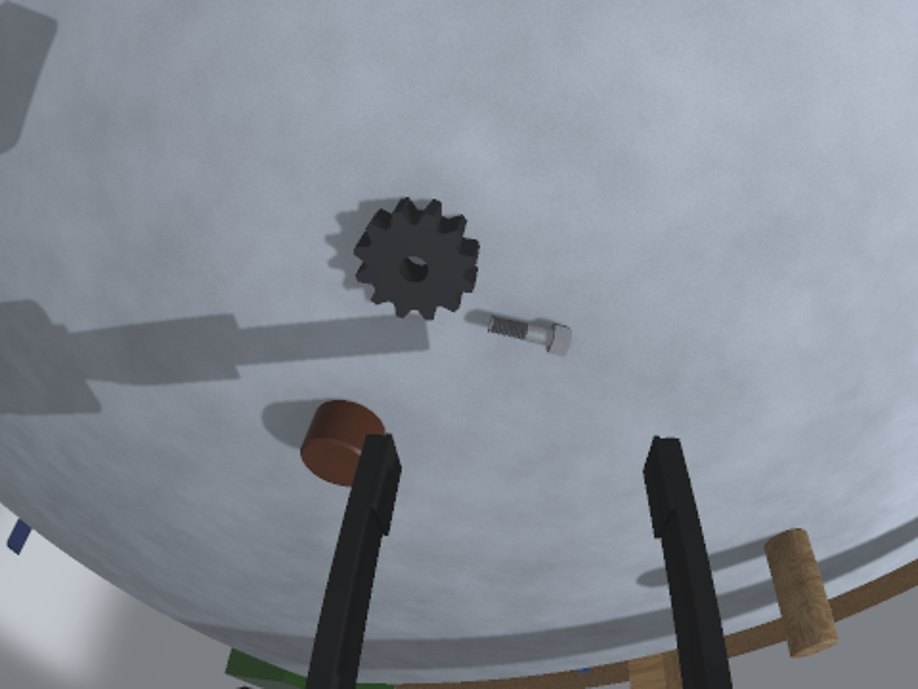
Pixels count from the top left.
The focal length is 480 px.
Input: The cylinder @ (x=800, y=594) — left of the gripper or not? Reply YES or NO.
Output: NO
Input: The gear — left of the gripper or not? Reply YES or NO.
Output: YES
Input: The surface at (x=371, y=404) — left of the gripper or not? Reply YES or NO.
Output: YES
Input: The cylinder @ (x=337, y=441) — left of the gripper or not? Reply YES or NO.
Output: YES
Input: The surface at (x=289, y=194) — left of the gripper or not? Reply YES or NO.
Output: YES
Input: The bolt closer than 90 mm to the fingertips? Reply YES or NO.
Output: YES
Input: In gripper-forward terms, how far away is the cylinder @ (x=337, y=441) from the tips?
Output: 36 mm
